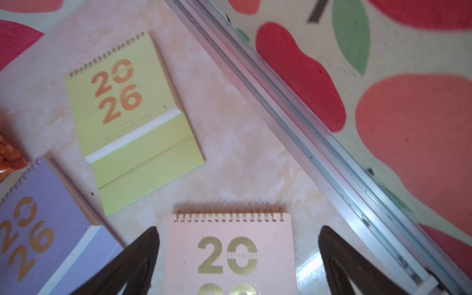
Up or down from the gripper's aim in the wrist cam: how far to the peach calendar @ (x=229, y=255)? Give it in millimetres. down by 115
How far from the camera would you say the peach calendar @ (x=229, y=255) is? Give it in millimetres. 201
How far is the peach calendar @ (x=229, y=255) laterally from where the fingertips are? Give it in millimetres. left by 10
